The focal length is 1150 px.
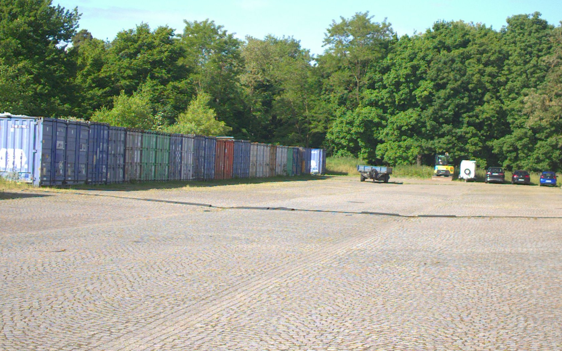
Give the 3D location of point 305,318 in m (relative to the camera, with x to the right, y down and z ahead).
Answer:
(0.25, 1.43, 11.61)

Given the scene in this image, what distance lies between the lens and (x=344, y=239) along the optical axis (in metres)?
23.7

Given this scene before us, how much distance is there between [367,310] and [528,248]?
34.2ft

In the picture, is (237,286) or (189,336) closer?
(189,336)

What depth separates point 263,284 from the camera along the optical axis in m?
14.8

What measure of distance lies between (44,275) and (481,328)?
577 centimetres

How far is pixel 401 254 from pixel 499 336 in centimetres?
951

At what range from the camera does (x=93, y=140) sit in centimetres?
4635

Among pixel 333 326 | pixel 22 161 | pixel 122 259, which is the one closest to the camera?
pixel 333 326

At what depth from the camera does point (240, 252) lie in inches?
747

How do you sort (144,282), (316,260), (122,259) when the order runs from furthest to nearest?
(316,260) > (122,259) > (144,282)

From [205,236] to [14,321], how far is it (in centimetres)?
1137

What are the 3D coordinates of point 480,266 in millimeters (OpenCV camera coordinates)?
(3077, 1395, 17701)

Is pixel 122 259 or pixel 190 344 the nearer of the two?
pixel 190 344

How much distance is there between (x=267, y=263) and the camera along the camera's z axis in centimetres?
1741

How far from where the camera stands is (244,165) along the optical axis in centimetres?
7410

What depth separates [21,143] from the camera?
42.4 meters

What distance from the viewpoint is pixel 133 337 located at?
10.2 meters

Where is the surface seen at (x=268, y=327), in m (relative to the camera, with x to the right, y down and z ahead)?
(-0.12, 1.44, 10.99)

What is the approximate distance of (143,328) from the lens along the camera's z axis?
35.4 ft

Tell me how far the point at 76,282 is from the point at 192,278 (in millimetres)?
1827

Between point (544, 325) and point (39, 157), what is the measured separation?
32905mm

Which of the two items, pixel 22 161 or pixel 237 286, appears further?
pixel 22 161
